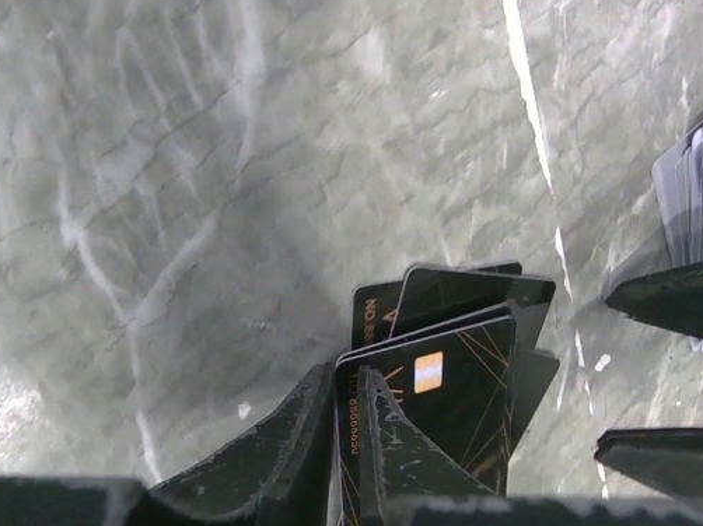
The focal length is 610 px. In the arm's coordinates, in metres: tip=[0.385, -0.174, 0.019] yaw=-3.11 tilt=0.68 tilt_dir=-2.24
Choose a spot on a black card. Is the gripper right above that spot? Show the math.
Black card: pixel (444, 291)
Spot straight below the gripper: (332, 365)
Error right in the picture ~ 0.032 m
Error up in the picture ~ 0.015 m
Picture right, in the arm's axes = (cos(yaw), sin(yaw)) = (cos(-3.11), sin(-3.11)) = (-1.000, -0.032)
Picture up, in the arm's axes = (-sin(yaw), cos(yaw)) = (0.032, -1.000)
Move = error right * picture right + error up * picture up = 0.032 * (-1.000, -0.032) + 0.015 * (0.032, -1.000) = (-0.032, -0.016) m
Target = tip + move = (0.385, -0.174) + (-0.032, -0.016) = (0.353, -0.190) m
Length of the move = sqrt((-0.032)**2 + (-0.016)**2) = 0.036 m
Lined up (within 0.02 m)? 0.036 >= 0.02, so no
